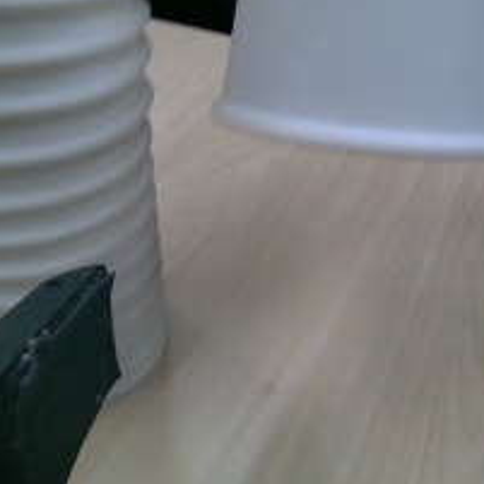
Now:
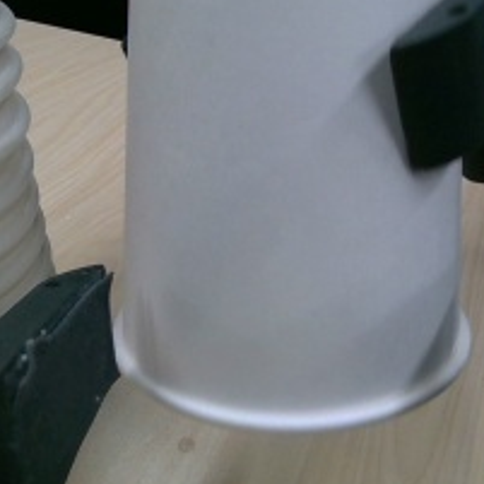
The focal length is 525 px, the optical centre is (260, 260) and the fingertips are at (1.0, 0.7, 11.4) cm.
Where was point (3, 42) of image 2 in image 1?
[138, 33]
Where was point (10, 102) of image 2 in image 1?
[139, 86]
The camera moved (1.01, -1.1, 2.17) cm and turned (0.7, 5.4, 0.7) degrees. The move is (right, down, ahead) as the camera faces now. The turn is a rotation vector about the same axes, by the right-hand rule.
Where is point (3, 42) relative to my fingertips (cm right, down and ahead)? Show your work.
Same point in image 1: (138, 33)
Lens distortion: small
Without the rotation = (138, 33) rotated by (-0.7, -5.4, -0.7) degrees = (82, 36)
Parallax in x = 82 − 3 = 79 px
Pixels from centre = 82 − 260 = -178 px
Depth = (focal length × move right − pixels from centre × move ahead) ÷ parallax = (525 × 1.01 − (-178) × 2.17) ÷ 79 = (530.25 − (-386.26)) ÷ 79 = 916.51 ÷ 79 = 11.6 cm
Right of the camera = (x − centre x) × depth ÷ focal length = (3 − 260) × 11.6 ÷ 525 = -5.7 cm
Down from the camera = (y − centre y) × depth ÷ focal length = (42 − 260) × 11.6 ÷ 525 = -4.8 cm
Offset = (right, down, depth) − fingertips = (-5.7, -4.8, 11.6) − (1.0, 0.7, 11.4) = (-6.7, -5.5, 0.2) cm
If I closed now, would that point be between the fingertips? no
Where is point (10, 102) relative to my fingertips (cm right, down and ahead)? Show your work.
Same point in image 1: (139, 86)
Lens distortion: small
Without the rotation = (139, 86) rotated by (-0.7, -5.4, -0.7) degrees = (84, 90)
Parallax in x = 84 − 10 = 74 px
Pixels from centre = 84 − 260 = -176 px
Depth = (focal length × move right − pixels from centre × move ahead) ÷ parallax = (525 × 1.01 − (-176) × 2.17) ÷ 74 = (530.25 − (-381.92)) ÷ 74 = 912.17 ÷ 74 = 12.3 cm
Right of the camera = (x − centre x) × depth ÷ focal length = (10 − 260) × 12.3 ÷ 525 = -5.9 cm
Down from the camera = (y − centre y) × depth ÷ focal length = (102 − 260) × 12.3 ÷ 525 = -3.7 cm
Offset = (right, down, depth) − fingertips = (-5.9, -3.7, 12.3) − (1.0, 0.7, 11.4) = (-6.9, -4.4, 0.9) cm
If I closed now, would that point be between the fingertips? no
